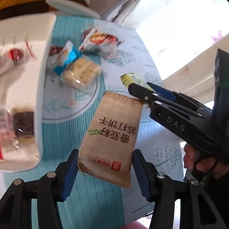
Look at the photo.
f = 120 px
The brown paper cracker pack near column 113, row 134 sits 12 cm from the camera.
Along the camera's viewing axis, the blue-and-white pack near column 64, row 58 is 23 cm out.
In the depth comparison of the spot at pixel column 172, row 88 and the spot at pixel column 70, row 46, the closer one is the spot at pixel column 70, row 46.
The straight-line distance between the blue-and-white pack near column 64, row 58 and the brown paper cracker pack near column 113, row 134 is 21 cm.
